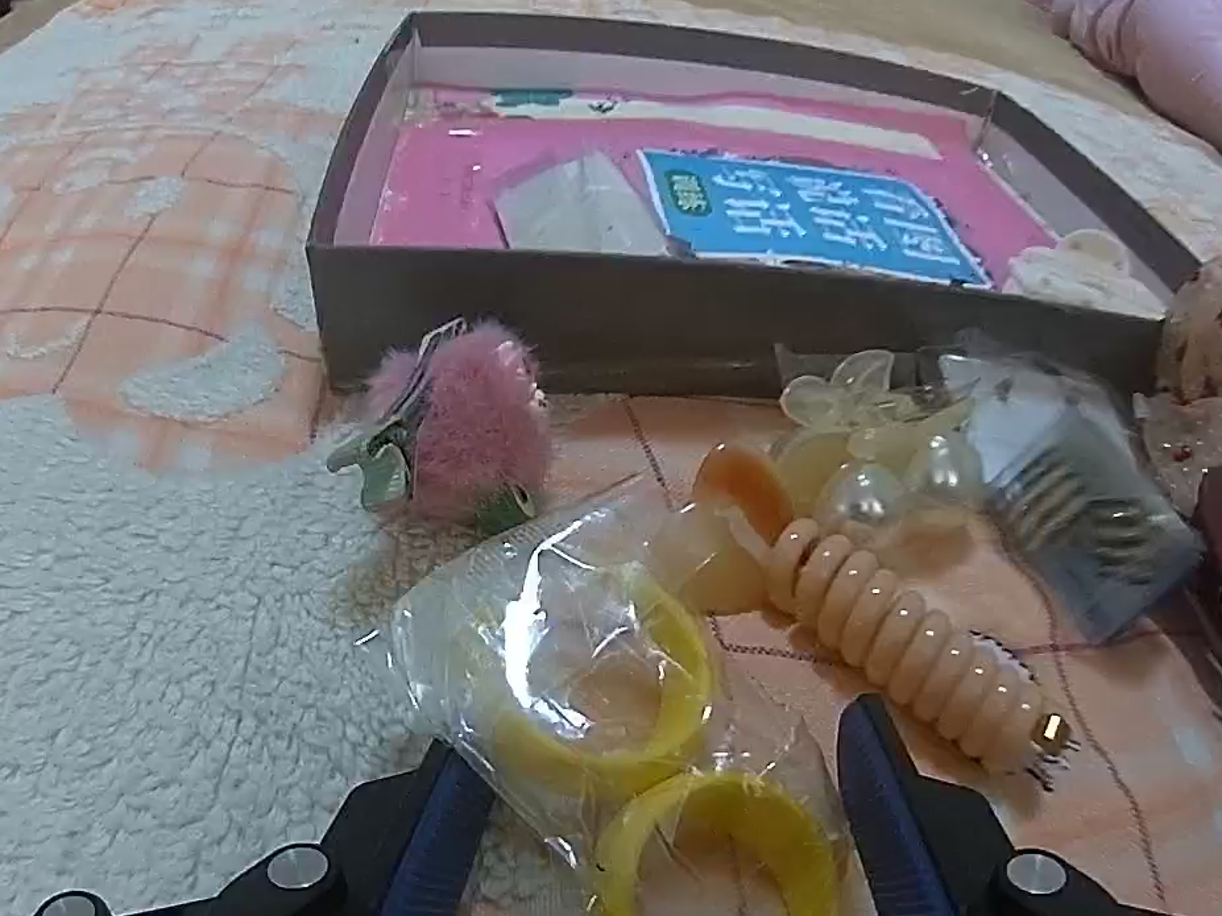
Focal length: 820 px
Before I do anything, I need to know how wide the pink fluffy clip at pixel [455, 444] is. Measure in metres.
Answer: 0.034 m
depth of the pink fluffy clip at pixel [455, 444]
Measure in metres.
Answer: Somewhere near 0.133 m.
